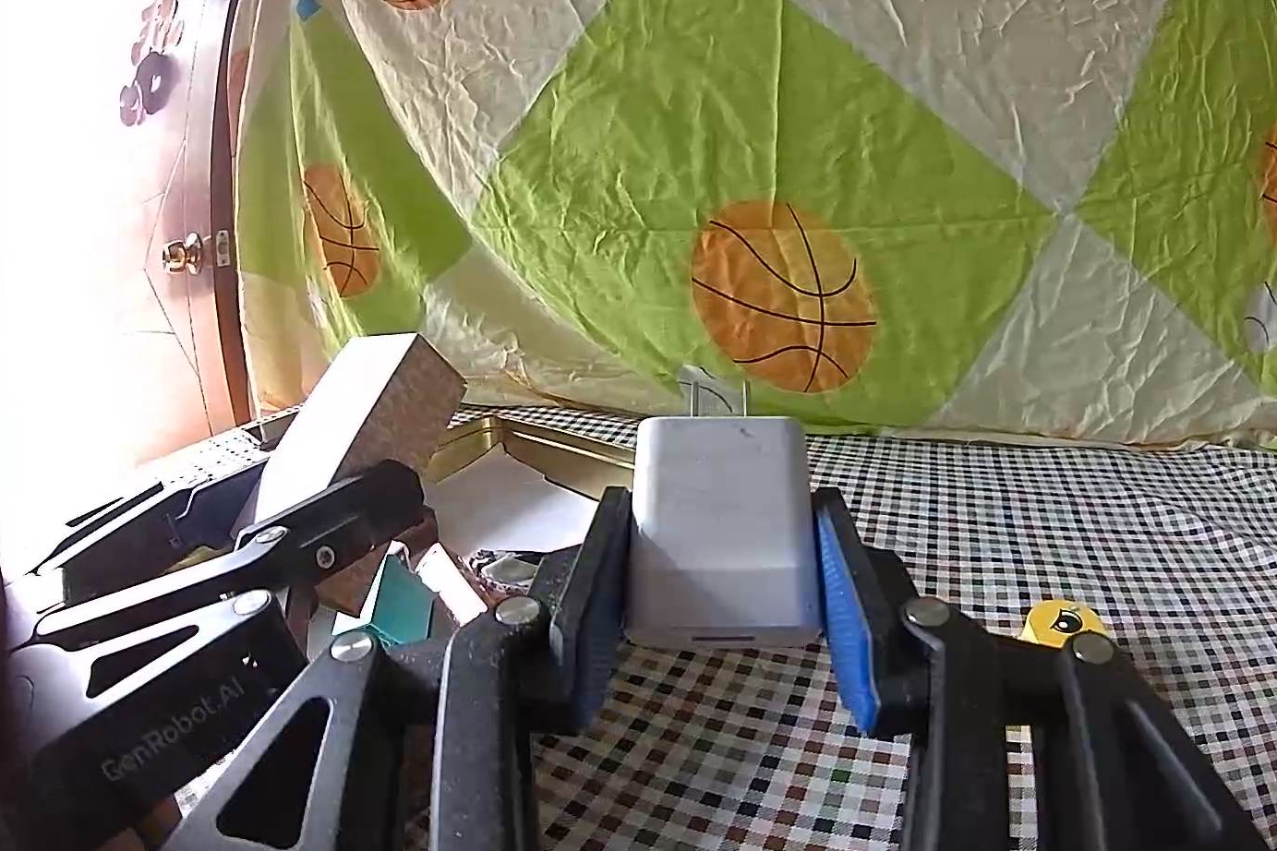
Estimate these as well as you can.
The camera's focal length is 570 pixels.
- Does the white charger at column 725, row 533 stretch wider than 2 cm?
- yes
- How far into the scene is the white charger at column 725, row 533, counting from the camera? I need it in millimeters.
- around 103 mm
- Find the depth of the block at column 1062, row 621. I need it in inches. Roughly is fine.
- around 8 in
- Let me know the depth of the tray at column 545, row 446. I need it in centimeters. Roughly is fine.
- around 39 cm
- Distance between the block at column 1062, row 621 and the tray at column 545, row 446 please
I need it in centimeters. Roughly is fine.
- around 34 cm
